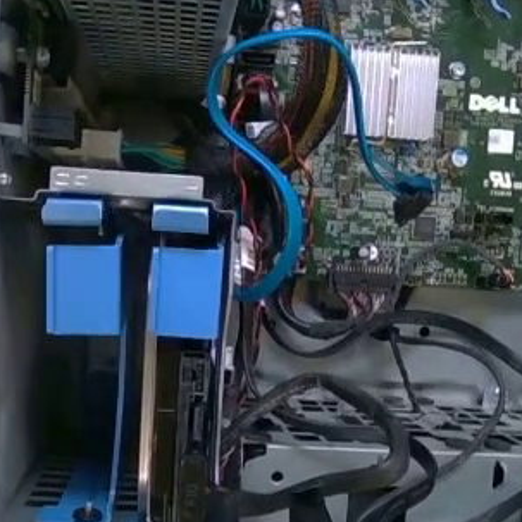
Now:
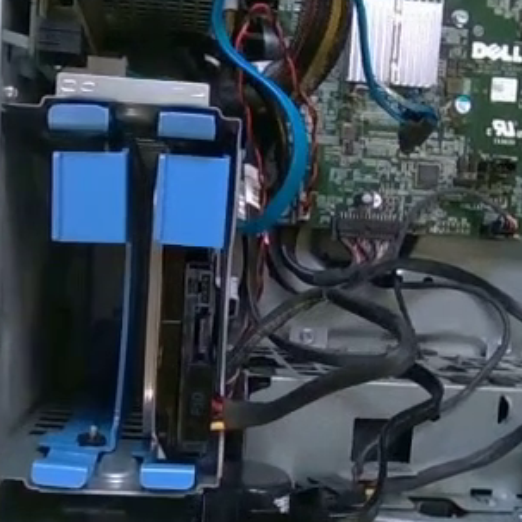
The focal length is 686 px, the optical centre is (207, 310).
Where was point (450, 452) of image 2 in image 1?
[445, 519]
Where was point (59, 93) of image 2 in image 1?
[53, 187]
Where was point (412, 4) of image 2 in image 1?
[409, 57]
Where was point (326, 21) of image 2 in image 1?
[321, 89]
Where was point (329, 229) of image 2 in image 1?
[326, 282]
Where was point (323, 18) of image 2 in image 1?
[318, 86]
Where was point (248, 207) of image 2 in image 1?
[244, 270]
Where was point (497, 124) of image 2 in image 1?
[493, 176]
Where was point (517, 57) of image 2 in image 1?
[514, 109]
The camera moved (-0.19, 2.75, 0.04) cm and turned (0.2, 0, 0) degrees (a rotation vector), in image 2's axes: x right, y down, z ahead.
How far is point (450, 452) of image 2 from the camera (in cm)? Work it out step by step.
Same point in image 1: (445, 519)
Lens distortion: small
Corrected for the turn = (445, 519) rotated by (-0.2, 0, 0) degrees = (445, 522)
Parallax in y = 522 - 452 = 70 px
Pixels from centre = 522 - 310 = 212 px
Depth = (focal length * move down - pixels from centre * move ahead) / parallax = (686 * 2.75 - 212 * 0.04) / 70 = (1886.5 - 8.48) / 70 = 1878.02 / 70 = 26.8 cm
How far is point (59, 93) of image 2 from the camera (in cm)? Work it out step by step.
Same point in image 1: (53, 187)
Lens distortion: small
Corrected for the turn = (53, 187) rotated by (-0.2, 0, 0) degrees = (53, 189)
Parallax in y = 189 - 93 = 96 px
Pixels from centre = 189 - 310 = -121 px
Depth = (focal length * move down - pixels from centre * move ahead) / parallax = (686 * 2.75 - (-121) * 0.04) / 96 = (1886.5 - (-4.84)) / 96 = 1891.34 / 96 = 19.7 cm
